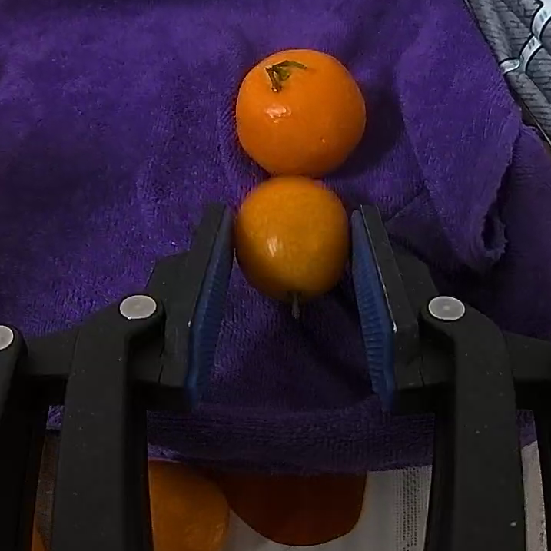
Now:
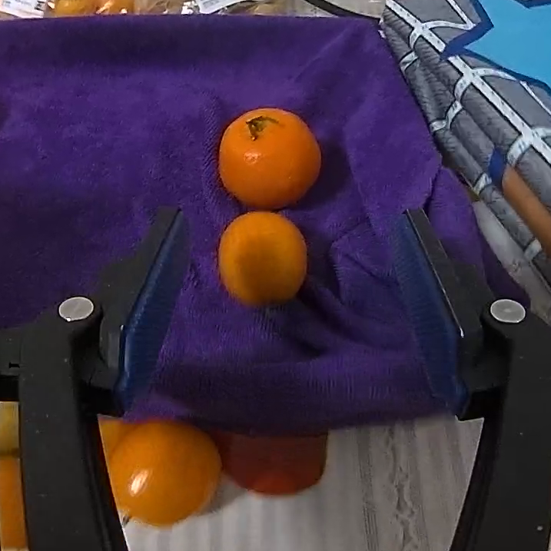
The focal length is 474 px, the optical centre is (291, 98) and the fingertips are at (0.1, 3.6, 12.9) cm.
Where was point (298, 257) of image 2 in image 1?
[337, 238]
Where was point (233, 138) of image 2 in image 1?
[252, 90]
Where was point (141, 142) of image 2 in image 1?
[150, 96]
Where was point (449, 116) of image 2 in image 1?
[524, 55]
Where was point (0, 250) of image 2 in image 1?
out of view
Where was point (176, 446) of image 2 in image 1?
[170, 496]
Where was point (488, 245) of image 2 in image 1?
out of view
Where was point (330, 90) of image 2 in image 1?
[377, 21]
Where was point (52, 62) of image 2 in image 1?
[55, 7]
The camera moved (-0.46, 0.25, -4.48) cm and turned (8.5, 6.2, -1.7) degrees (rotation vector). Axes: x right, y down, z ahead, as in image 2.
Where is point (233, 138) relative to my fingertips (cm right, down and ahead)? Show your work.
In image 1: (252, 90)
Lens distortion: small
Corrected for the turn = (252, 90) rotated by (-8.5, -6.2, 1.7) degrees = (198, 159)
Shift in x = 198 - 233 = -35 px
Pixels from centre = 198 - 291 = -93 px
Depth = (focal length * move right - pixels from centre * move ahead) / shift = (474 * (-0.46) - (-93) * (-4.48)) / (-35) = (-218.04 - 416.64) / (-35) = -634.68 / (-35) = 18.1 cm
Right of the camera = (x - centre x) * depth / focal length = (233 - 291) * 18.1 / 474 = -2.2 cm
Down from the camera = (y - centre y) * depth / focal length = (138 - 98) * 18.1 / 474 = 1.5 cm
Offset = (right, down, depth) - fingertips = (-2.2, 1.5, 18.1) - (0.1, 3.6, 12.9) = (-2.3, -2.1, 5.2) cm
Between the fingers? no
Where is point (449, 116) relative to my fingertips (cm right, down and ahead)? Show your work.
In image 1: (524, 55)
Lens distortion: too large to triangulate
Estimated depth: about 22.4 cm
Right of the camera: about 7.7 cm
Down from the camera: about 0.9 cm
Offset = (right, down, depth) - fingertips = (7.7, 0.9, 22.4) - (0.1, 3.6, 12.9) = (7.6, -2.7, 9.5) cm
Between the fingers? no
